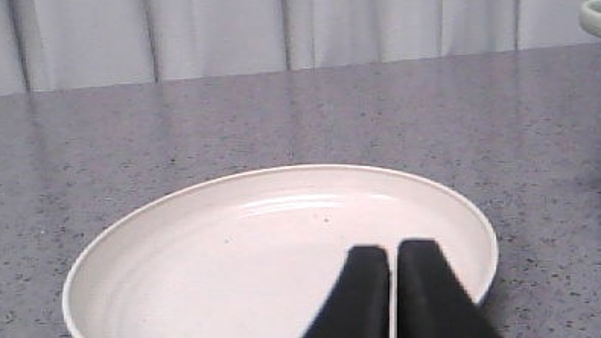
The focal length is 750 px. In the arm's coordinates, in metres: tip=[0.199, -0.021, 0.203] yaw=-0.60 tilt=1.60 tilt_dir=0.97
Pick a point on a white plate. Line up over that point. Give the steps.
White plate: pixel (198, 291)
Where the gripper would land: below the picture
Error right in the picture ≈ -0.094 m
Error up in the picture ≈ 0.210 m
Picture right, in the arm's axes = (cos(yaw), sin(yaw)) = (cos(-0.60), sin(-0.60)) = (0.825, -0.565)
Picture up, in the arm's axes = (-sin(yaw), cos(yaw)) = (0.565, 0.825)
Move = error right * picture right + error up * picture up = -0.094 * (0.825, -0.565) + 0.210 * (0.565, 0.825) = (0.041, 0.226) m
New position = tip + move = (0.199, -0.021) + (0.041, 0.226) = (0.240, 0.205) m
Distance to move = sqrt(0.041^2 + 0.226^2) = 0.230 m
Lined up before moving (within 0.02 m)? 0.230 >= 0.02, so no
